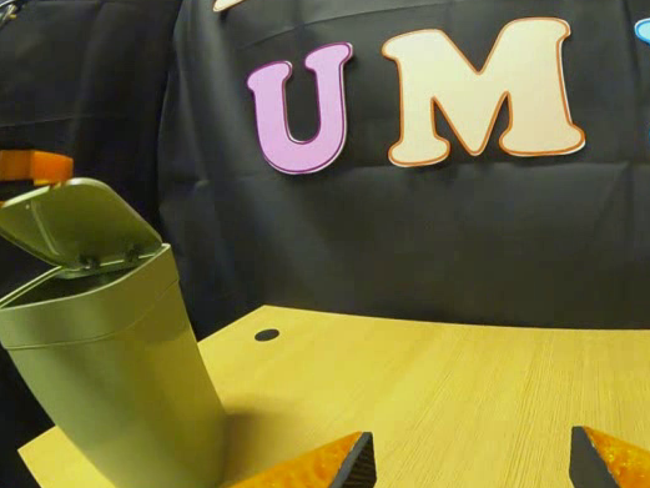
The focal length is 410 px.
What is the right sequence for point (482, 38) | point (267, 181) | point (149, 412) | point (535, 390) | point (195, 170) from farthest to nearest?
point (195, 170), point (267, 181), point (482, 38), point (535, 390), point (149, 412)

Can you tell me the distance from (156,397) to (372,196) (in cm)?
59.3

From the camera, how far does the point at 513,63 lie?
607 mm

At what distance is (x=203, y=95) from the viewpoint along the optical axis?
1024mm

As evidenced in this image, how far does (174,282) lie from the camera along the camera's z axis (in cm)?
43.8

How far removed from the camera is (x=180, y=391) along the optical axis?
1.314ft

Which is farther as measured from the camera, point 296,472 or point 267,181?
point 267,181

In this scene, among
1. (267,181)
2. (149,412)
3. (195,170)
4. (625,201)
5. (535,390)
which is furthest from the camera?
(195,170)

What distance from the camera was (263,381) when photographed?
643 mm

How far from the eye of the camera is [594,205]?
0.579 metres

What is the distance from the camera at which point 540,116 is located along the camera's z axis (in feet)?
1.968

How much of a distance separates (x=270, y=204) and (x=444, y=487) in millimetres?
774

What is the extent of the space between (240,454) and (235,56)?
3.184 ft

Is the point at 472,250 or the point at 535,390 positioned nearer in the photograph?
the point at 535,390

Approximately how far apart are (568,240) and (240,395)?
626 millimetres

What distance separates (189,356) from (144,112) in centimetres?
90.7

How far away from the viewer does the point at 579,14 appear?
52.2 cm

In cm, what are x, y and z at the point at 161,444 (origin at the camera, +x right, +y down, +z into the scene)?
(-19.2, 21.9, 35.8)

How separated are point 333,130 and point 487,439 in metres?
0.699

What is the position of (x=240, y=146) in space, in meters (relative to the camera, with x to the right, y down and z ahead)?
(-0.221, -0.269, 0.980)

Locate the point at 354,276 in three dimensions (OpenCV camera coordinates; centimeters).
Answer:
(6.4, 7.7, 88.0)

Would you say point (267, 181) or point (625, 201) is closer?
point (625, 201)

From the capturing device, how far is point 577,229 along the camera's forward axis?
0.604m
